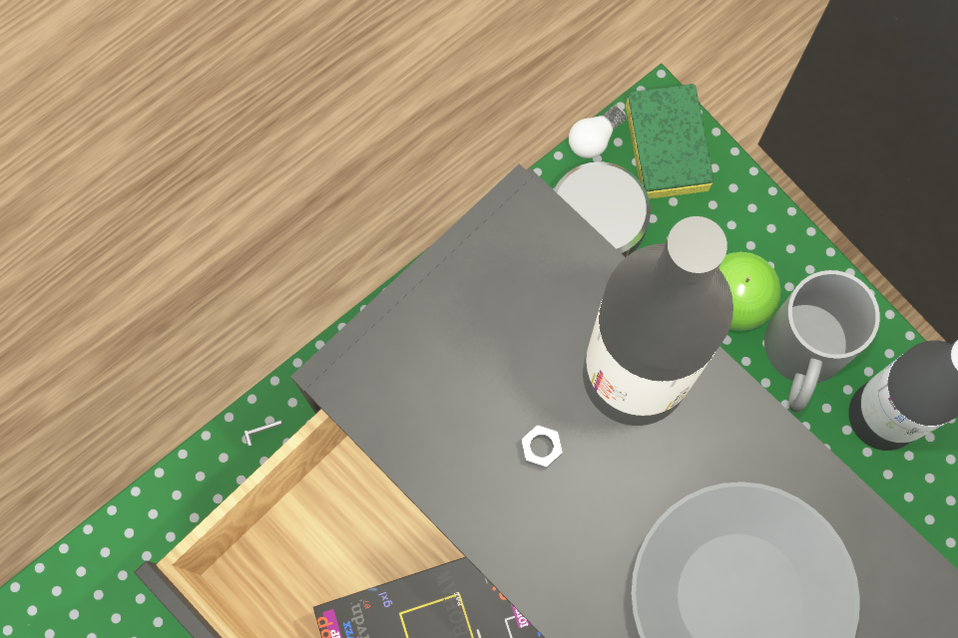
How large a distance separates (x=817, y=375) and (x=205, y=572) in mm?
508

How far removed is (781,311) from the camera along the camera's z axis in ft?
3.533

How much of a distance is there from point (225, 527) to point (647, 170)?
45.9 centimetres

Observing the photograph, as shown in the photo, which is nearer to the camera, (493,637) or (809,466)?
(809,466)

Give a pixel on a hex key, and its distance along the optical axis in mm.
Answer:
(258,430), 1121 mm

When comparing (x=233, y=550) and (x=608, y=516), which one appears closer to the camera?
(x=608, y=516)

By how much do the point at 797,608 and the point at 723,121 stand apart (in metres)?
1.135

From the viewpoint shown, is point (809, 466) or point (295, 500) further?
point (295, 500)

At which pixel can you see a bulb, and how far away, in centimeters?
(595, 133), 115.4 centimeters

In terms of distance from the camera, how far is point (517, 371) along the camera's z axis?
3.186 ft

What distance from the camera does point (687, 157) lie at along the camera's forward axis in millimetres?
1156

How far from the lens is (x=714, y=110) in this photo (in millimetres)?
1946

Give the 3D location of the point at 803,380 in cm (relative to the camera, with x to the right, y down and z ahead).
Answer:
(26.5, 5.0, 110.4)

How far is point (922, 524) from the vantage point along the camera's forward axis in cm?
110.0

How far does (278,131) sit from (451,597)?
41.99 inches

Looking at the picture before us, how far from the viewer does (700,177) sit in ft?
3.775

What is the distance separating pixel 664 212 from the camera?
3.839 feet

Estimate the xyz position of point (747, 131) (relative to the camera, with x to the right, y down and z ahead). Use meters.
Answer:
(0.385, -0.270, 1.937)

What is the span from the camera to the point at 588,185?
1140 mm
